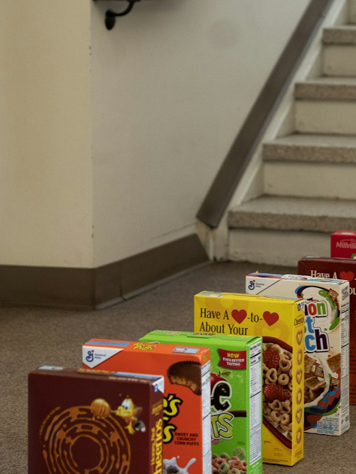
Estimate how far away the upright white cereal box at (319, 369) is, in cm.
238.5
